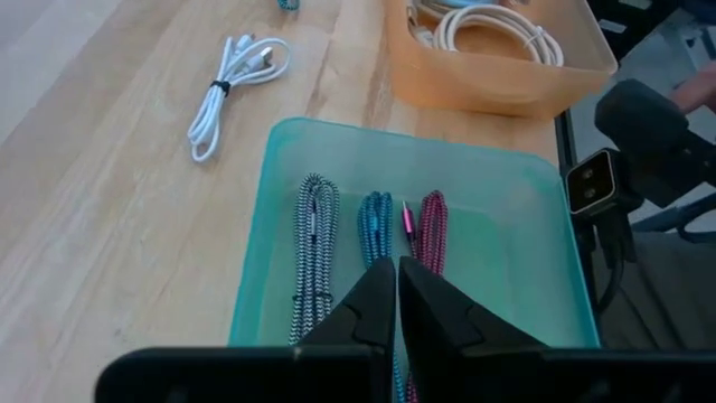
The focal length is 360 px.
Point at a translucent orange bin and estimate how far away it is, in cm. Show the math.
Position in the image: (483, 78)
Endpoints: (391, 58), (613, 58)
Size in the image = 613 − 391 = 222 px
Actual size ≈ 18.4 cm
Distance = focal length × actual size / size in the image = 360 × 18.4 / 222 = 29.8 cm
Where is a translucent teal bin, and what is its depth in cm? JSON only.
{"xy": [512, 268], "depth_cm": 27.4}
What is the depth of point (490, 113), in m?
0.347
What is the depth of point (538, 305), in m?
0.255
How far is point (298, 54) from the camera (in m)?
0.337
